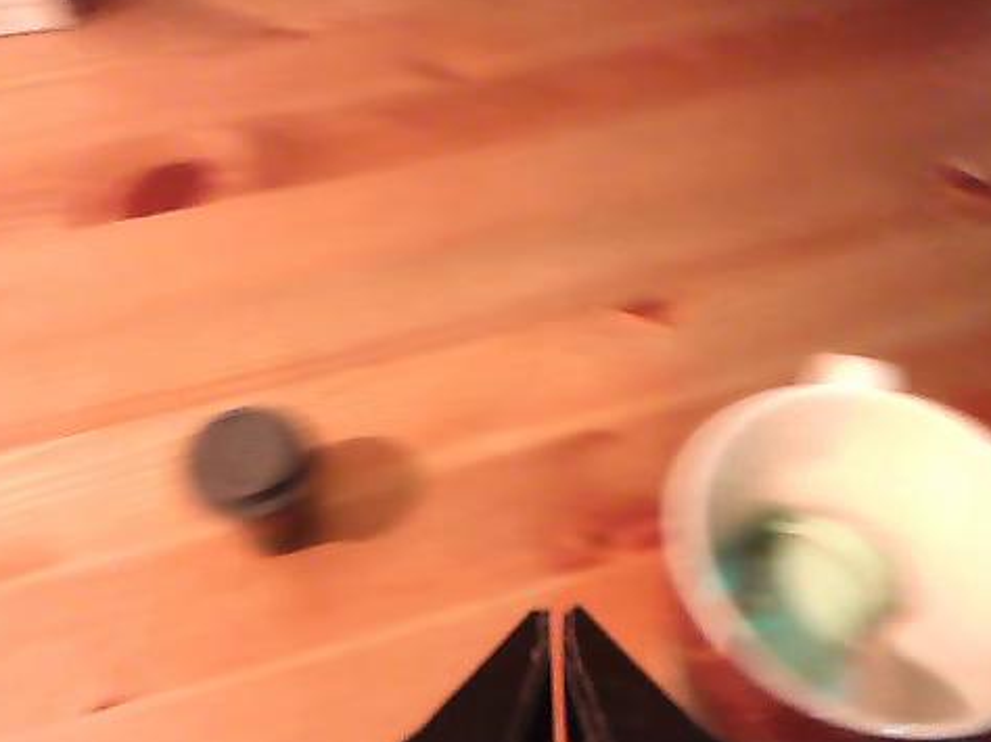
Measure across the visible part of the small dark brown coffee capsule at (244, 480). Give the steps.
Actual size ~ 2.9 cm
Edge pixels: (196, 482), (311, 478)
Size in pixels = sqrt((311 - 196)**2 + (482 - 478)**2) = 115 px
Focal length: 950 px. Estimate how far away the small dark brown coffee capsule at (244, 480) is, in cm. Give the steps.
Distance = focal length * actual size / size in pixels = 950 * 2.9 / 115 = 24.0 cm
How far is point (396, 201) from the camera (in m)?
0.366
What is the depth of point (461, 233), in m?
0.357
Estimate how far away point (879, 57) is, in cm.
42.1
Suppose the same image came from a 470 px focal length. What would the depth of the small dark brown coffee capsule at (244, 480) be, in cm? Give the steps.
Distance = focal length * actual size / size in pixels = 470 * 2.9 / 115 = 11.9 cm
